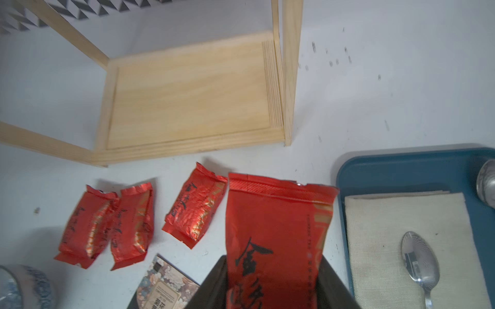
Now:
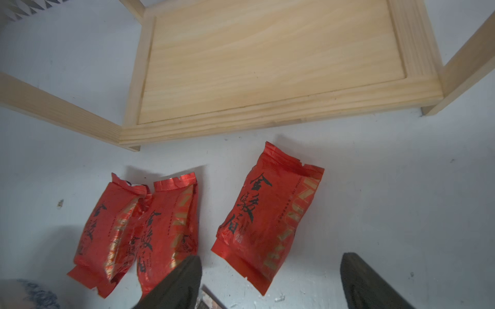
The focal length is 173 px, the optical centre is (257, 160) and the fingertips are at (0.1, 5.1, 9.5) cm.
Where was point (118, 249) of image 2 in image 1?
[95, 236]
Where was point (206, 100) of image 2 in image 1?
[158, 133]
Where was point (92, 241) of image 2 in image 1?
[74, 233]
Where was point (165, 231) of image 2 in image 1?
[130, 220]
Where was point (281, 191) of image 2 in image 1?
[202, 191]
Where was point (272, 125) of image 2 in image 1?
[200, 151]
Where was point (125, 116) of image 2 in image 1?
[96, 143]
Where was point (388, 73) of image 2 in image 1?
[262, 124]
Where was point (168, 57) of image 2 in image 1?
[130, 100]
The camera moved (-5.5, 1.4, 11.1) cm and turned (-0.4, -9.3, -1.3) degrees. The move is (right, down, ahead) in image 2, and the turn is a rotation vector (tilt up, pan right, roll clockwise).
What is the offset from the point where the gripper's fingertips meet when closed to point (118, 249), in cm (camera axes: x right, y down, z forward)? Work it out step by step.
In image 1: (95, 236)
Lens distortion: small
With the camera's turn undone = (95, 236) rotated by (0.4, 9.3, 1.3) degrees = (140, 222)
Disparity in y = 222 - 249 = -27 px
Pixels from centre = 222 - 160 = 62 px
Depth = (focal length * move down - pixels from centre * move ahead) / disparity = (173 * 1.4 - 62 * 11.1) / (-27) = (242.2 - 688.2) / (-27) = -446 / (-27) = 16.5 cm
Right of the camera ~ -13.4 cm
Down from the camera ~ 7.9 cm
Offset = (right, down, depth) - fingertips = (-13.4, 7.9, 16.5) - (0.1, 5.1, 9.5) = (-13.5, 2.8, 7.0) cm
Would the fingertips close on that exact spot? no
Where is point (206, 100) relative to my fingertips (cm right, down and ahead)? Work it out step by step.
In image 1: (158, 133)
Lens distortion: small
With the camera's turn undone = (158, 133) rotated by (0.4, 9.3, 1.3) degrees = (193, 132)
Disparity in y = 132 - 100 = 32 px
Pixels from centre = 132 - 160 = -28 px
Depth = (focal length * move down - pixels from centre * move ahead) / disparity = (173 * 1.4 - (-28) * 11.1) / 32 = (242.2 - (-310.8)) / 32 = 553 / 32 = 17.3 cm
Right of the camera ~ -5.1 cm
Down from the camera ~ -5.7 cm
Offset = (right, down, depth) - fingertips = (-5.1, -5.7, 17.3) - (0.1, 5.1, 9.5) = (-5.2, -10.8, 7.8) cm
Would the fingertips close on that exact spot? no
